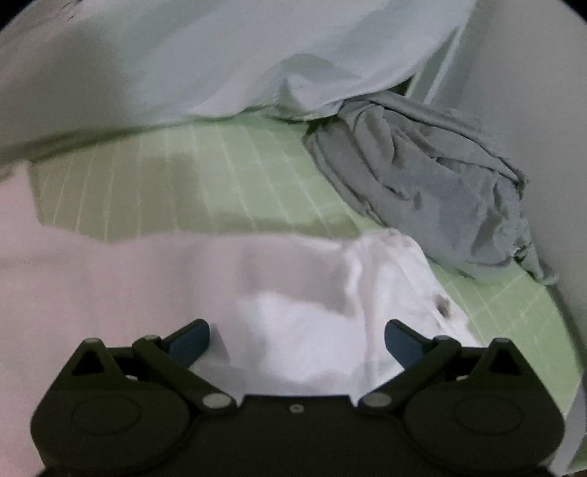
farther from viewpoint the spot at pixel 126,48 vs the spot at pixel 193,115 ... spot at pixel 193,115
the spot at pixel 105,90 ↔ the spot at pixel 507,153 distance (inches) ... 21.5
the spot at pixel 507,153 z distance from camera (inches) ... 10.9
